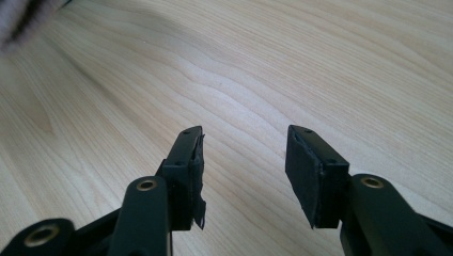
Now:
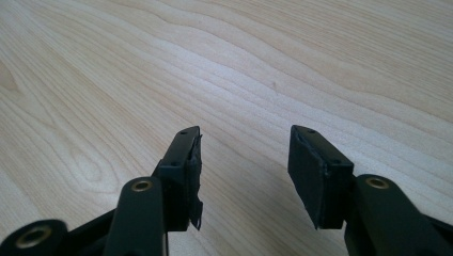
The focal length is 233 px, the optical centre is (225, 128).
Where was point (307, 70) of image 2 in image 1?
hidden
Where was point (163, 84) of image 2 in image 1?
hidden
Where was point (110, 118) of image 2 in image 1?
[133, 170]
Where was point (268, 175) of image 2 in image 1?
[273, 242]
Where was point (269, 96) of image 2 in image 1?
[279, 164]
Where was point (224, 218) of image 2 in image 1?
out of view
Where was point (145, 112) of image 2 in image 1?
hidden
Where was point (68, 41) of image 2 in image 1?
[100, 89]
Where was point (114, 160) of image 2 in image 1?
hidden
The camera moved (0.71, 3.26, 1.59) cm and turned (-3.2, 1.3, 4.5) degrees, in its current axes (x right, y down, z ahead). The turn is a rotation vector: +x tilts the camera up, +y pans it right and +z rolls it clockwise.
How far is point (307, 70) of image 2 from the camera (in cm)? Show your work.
Match in image 1: hidden, so can't triangulate
Estimated depth ≈ 14.6 cm
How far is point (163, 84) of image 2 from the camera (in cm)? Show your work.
Match in image 1: hidden, so can't triangulate
Estimated depth ≈ 15.5 cm
